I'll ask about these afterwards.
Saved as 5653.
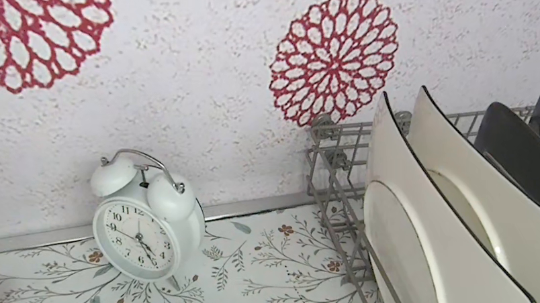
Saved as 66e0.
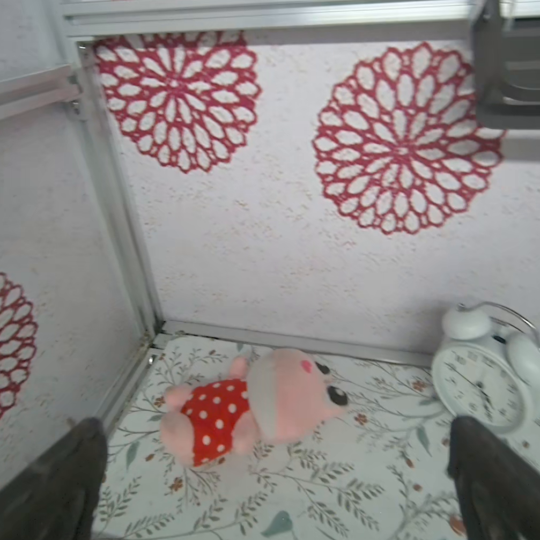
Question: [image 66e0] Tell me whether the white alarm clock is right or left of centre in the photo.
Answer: right

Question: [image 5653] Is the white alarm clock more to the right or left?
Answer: left

